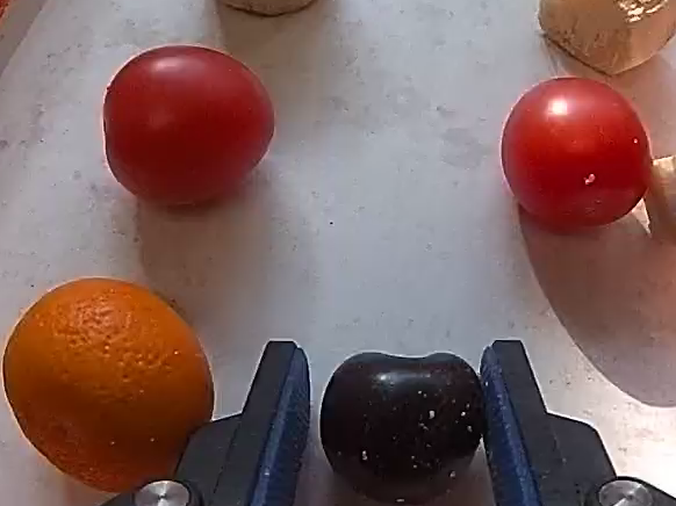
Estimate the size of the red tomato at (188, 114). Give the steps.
Actual size ≈ 3.1 cm
Endpoints: (188, 45), (188, 204)
Apparent size = 204 - 45 = 159 px
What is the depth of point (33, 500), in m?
0.11
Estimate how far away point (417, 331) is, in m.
0.14
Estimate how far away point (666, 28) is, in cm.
17.1
